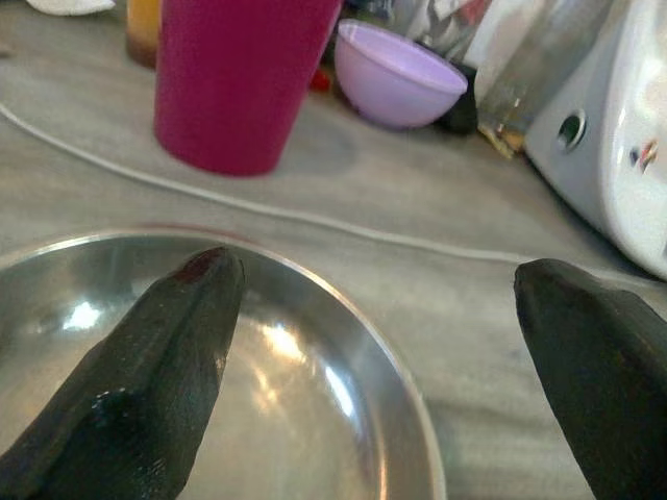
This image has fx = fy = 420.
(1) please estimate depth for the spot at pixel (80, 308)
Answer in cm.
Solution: 14.8 centimetres
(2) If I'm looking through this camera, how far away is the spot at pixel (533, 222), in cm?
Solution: 39.1 centimetres
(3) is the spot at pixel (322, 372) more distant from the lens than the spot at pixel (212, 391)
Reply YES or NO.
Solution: YES
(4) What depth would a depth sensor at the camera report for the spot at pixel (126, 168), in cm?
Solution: 22.6 centimetres
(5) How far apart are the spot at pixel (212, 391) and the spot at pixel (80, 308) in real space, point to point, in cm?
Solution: 9.5 centimetres
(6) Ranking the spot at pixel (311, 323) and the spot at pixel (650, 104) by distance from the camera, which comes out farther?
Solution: the spot at pixel (650, 104)
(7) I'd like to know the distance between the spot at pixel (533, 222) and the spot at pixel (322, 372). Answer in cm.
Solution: 30.7 centimetres
